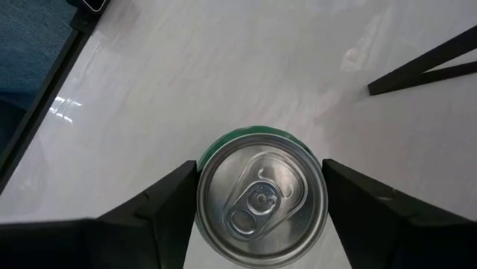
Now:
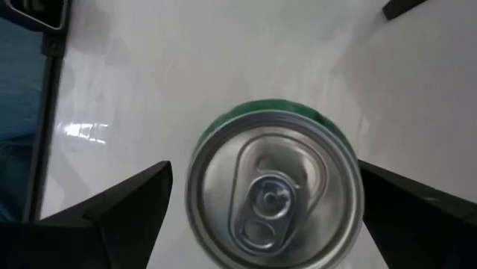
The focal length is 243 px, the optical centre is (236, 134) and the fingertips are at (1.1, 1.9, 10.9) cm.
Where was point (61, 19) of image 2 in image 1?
[102, 3]
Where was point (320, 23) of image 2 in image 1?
[317, 79]
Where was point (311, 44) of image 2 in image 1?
[305, 93]
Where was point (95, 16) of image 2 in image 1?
[131, 10]
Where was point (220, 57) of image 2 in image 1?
[228, 82]
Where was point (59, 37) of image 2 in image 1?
[94, 18]
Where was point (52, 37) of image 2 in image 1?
[85, 15]
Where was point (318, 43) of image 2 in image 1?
[311, 95]
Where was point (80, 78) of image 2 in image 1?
[98, 59]
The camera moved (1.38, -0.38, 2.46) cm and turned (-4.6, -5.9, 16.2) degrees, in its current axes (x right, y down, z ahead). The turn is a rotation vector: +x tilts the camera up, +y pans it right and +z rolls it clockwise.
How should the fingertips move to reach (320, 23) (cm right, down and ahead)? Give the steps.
Match in image 1: (317, 79)
Lens distortion: small
Corrected for the turn = (317, 79) rotated by (4.6, 5.9, -16.2) degrees = (325, 30)
Disparity in y = 30 − 23 = 7 px, too small to triangulate
Depth by eye ≈ 19.3 cm
Right of the camera = (x − centre x) × depth ÷ focal length = (320 − 236) × 19.3 ÷ 243 = 6.7 cm
Down from the camera = (y − centre y) × depth ÷ focal length = (23 − 134) × 19.3 ÷ 243 = -8.8 cm
From the fingertips = (right, down, depth) − fingertips = (6.7, -8.8, 19.3) − (1.1, 1.9, 10.9) = (5.6, -10.7, 8.4) cm
Between the fingers? no
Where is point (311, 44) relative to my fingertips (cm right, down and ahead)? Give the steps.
Match in image 1: (305, 93)
Lens distortion: small
Corrected for the turn = (305, 93) rotated by (4.6, 5.9, -16.2) degrees = (316, 49)
Disparity in x = 316 − 311 = 5 px, too small to triangulate
Depth by eye ≈ 19.4 cm
Right of the camera = (x − centre x) × depth ÷ focal length = (311 − 236) × 19.4 ÷ 243 = 6.0 cm
Down from the camera = (y − centre y) × depth ÷ focal length = (44 − 134) × 19.4 ÷ 243 = -7.2 cm
From the fingertips = (right, down, depth) − fingertips = (6.0, -7.2, 19.4) − (1.1, 1.9, 10.9) = (4.9, -9.1, 8.5) cm
Between the fingers? no
